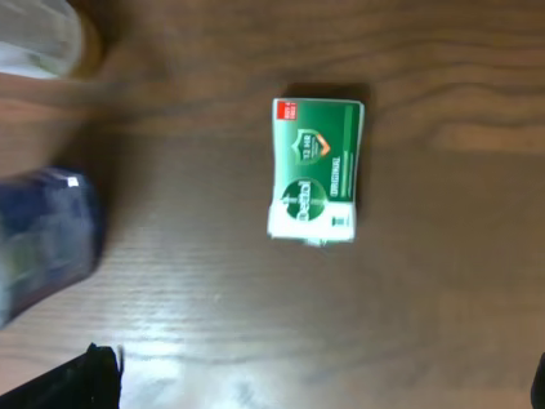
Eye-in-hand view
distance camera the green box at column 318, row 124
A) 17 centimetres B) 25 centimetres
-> B
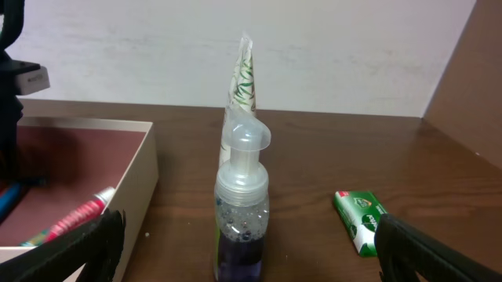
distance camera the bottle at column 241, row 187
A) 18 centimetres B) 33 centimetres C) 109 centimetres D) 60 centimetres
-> A
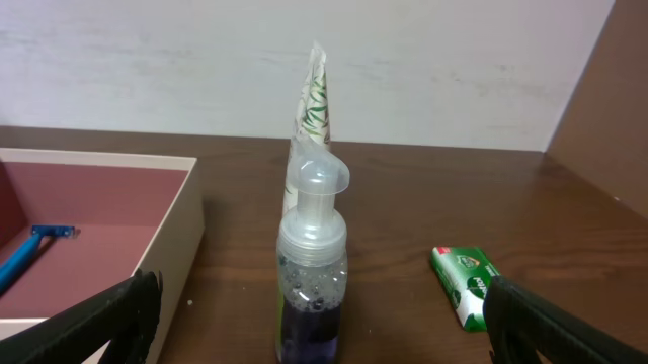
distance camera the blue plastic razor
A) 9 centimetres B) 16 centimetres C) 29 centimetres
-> C
